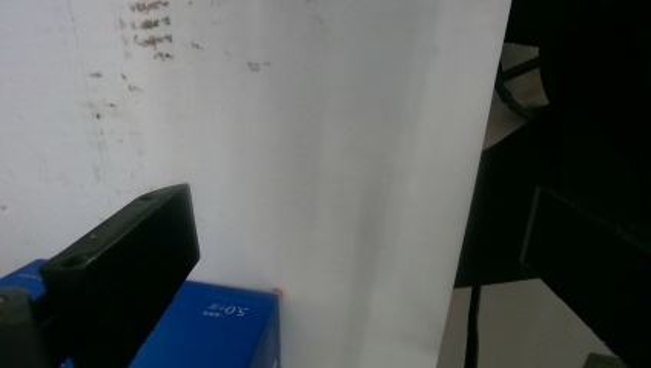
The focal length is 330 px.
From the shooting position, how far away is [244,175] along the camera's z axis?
26.4 centimetres

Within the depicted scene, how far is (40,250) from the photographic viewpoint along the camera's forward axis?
0.32 metres

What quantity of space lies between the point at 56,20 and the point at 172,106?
10.3cm

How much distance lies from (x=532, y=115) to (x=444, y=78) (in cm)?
58.2

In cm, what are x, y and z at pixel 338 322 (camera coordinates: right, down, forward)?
(1.1, 12.4, 29.8)

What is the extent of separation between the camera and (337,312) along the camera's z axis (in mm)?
294

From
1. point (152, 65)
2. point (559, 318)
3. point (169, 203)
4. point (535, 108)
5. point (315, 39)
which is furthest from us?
point (559, 318)

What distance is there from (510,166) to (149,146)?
374 mm

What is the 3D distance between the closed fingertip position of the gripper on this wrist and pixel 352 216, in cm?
15.0

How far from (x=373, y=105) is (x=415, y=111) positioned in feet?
0.10

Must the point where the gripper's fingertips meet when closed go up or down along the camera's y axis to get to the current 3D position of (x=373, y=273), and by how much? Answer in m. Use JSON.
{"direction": "down", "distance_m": 0.067}

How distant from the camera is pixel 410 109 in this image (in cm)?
23.0

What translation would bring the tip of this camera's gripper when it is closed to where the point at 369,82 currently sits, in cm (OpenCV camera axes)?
(2.0, -7.8, 11.4)

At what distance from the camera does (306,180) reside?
0.26 meters

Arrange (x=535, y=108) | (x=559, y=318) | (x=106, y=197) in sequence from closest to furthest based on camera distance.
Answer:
(x=106, y=197) → (x=535, y=108) → (x=559, y=318)

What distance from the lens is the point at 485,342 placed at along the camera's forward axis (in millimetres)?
1027

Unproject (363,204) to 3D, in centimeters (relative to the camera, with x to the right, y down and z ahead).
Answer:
(2.9, 1.6, 25.8)

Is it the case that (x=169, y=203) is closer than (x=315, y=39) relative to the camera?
Yes

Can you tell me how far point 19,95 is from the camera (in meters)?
0.27

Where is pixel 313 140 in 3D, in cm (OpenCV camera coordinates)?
(-0.9, -3.3, 24.7)

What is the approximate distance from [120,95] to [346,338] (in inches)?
10.94

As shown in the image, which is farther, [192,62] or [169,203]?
[192,62]

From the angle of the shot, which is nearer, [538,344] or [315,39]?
[315,39]

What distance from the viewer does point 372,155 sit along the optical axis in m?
0.24

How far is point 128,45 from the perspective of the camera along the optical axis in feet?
0.80

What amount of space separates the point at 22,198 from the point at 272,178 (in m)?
0.24

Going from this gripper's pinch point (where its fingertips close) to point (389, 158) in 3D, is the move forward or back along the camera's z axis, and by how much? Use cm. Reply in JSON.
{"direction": "forward", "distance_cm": 12.9}
